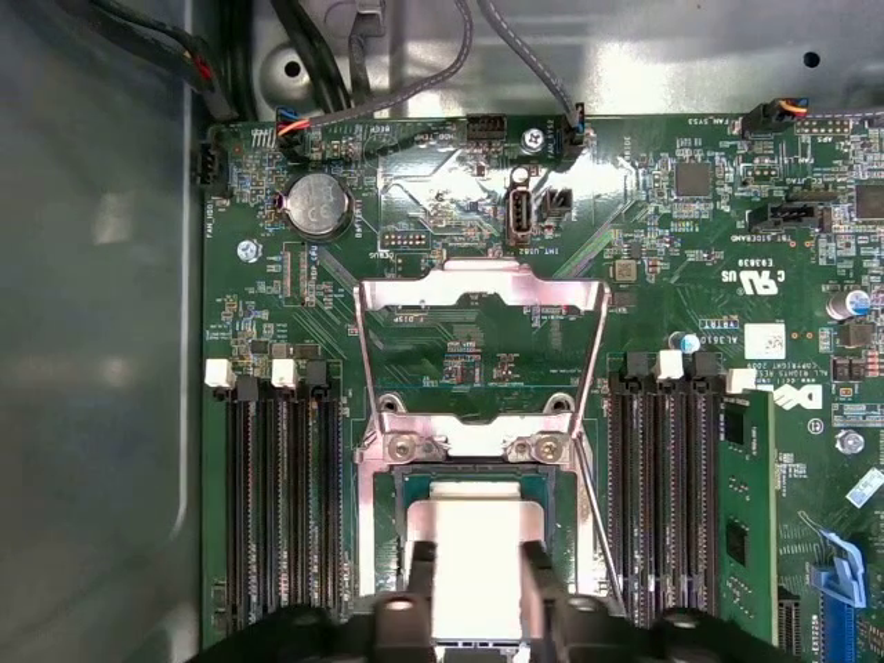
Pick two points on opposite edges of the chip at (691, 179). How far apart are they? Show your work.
True span ≈ 1.1 cm
Opposite edges: (676, 179), (710, 179)
Apparent span = 710 − 676 = 34 px
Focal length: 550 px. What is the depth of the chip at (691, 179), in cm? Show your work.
Distance = focal length × true span ÷ apparent span = 550 × 1.1 ÷ 34 = 17.8 cm
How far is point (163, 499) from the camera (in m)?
0.164
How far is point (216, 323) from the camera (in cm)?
18.2
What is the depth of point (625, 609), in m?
0.173
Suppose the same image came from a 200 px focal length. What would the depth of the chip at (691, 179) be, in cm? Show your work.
Distance = focal length × true span ÷ apparent span = 200 × 1.1 ÷ 34 = 6.5 cm
